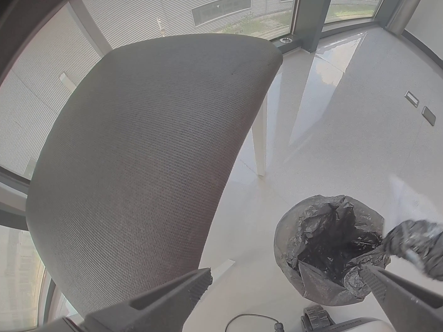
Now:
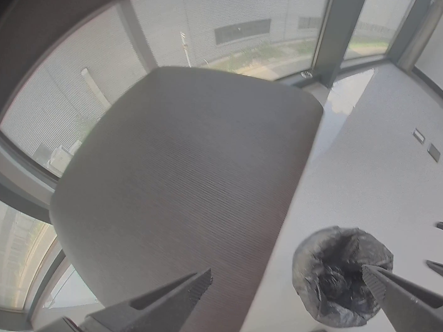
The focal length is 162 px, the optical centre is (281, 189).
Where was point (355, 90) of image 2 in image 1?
[343, 56]
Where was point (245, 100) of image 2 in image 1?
[186, 55]
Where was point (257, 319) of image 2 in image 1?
[251, 299]
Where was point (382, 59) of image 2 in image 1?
[368, 23]
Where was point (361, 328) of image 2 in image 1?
[356, 304]
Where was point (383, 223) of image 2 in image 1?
[378, 191]
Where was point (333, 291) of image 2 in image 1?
[324, 265]
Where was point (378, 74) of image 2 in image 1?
[366, 38]
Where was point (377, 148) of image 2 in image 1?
[367, 112]
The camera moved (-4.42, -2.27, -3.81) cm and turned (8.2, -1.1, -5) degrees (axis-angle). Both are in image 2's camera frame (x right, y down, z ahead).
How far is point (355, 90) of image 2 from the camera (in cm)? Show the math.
Same point in image 1: (343, 56)
Lens distortion: too large to triangulate
Depth by eye: about 99.6 cm
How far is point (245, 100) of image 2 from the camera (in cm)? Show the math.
Same point in image 1: (186, 55)
Lens distortion: too large to triangulate
Depth by eye: about 19.1 cm
